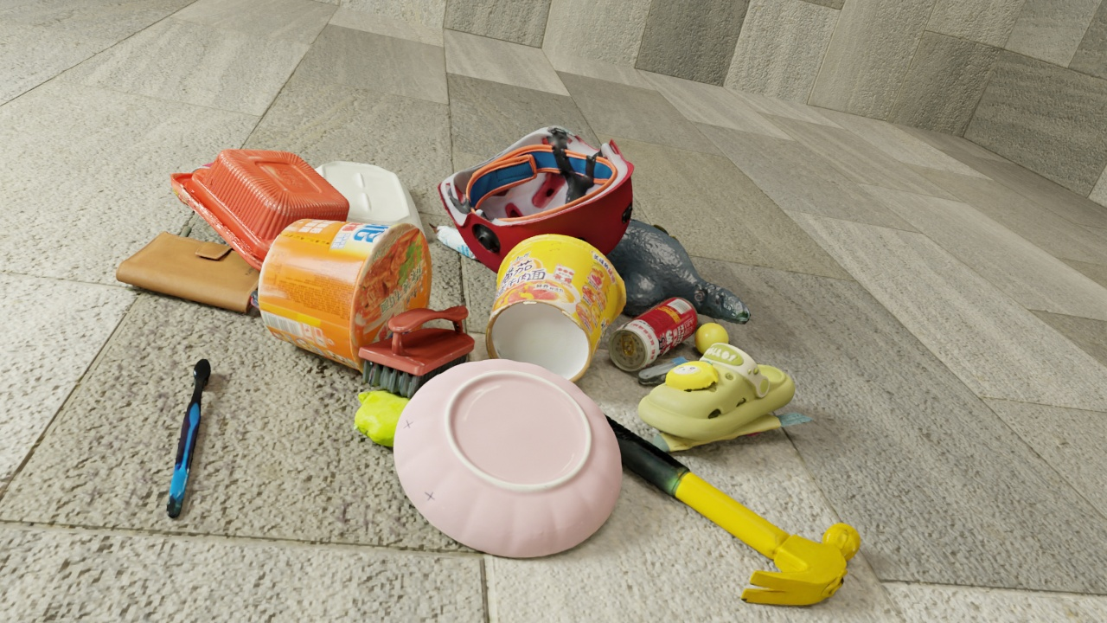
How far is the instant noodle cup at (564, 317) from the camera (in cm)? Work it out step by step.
Edges: (579, 239), (541, 367)
True span parallel to the image plane ≈ 13.8 cm
Apparent span = √((579 - 541)² + (367 - 239)²) = 134 px
Focal length ≈ 790 px
Distance from the camera = focal length × true span / apparent span = 790 × 13.8 / 134 = 81.4 cm
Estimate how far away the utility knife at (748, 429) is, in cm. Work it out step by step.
Edges: (652, 443), (811, 420)
True span parallel to the image plane ≈ 16.0 cm
Apparent span = √((811 - 652)² + (443 - 420)²) = 161 px
Distance from the camera = focal length × true span / apparent span = 790 × 16.0 / 161 = 78.5 cm
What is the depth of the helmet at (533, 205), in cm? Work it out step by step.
Edges: (437, 228), (633, 198)
True span parallel to the image plane ≈ 23.4 cm
Apparent span = √((633 - 437)² + (228 - 198)²) = 198 px
Distance from the camera = focal length × true span / apparent span = 790 × 23.4 / 198 = 93.4 cm
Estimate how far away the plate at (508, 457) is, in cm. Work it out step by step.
Edges: (394, 457), (621, 459)
True span parallel to the image plane ≈ 18.6 cm
Apparent span = √((621 - 394)² + (459 - 457)²) = 227 px
Distance from the camera = focal length × true span / apparent span = 790 × 18.6 / 227 = 64.7 cm
